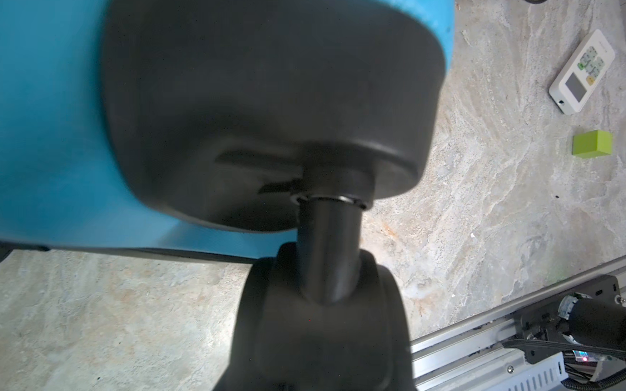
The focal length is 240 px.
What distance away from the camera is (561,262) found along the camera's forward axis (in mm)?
372

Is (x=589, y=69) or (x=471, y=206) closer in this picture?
(x=471, y=206)

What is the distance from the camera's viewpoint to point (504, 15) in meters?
0.372

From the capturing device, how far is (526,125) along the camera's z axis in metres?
0.371

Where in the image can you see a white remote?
(581, 73)

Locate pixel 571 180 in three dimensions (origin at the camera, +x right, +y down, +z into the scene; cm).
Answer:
(41.4, -2.2, 38.8)

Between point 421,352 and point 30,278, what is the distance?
1.424 feet

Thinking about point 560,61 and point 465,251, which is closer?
point 465,251

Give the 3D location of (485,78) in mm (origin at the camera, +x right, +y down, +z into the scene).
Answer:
(252, -159, 358)

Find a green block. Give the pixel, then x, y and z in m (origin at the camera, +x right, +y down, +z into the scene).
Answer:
(590, 149), at (0.424, -0.065, 0.372)

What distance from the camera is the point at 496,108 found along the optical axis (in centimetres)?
36.0

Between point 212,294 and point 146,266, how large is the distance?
0.071m

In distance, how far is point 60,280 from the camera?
0.226 m

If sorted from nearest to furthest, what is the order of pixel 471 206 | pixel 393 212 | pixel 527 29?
pixel 393 212, pixel 471 206, pixel 527 29

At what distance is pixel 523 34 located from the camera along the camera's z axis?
1.242ft

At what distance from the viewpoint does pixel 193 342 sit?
0.248 metres

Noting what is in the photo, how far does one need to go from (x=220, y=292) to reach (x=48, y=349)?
16.1 centimetres

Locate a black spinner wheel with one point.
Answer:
[314, 330]

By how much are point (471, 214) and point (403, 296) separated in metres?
0.147

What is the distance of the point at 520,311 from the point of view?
339mm
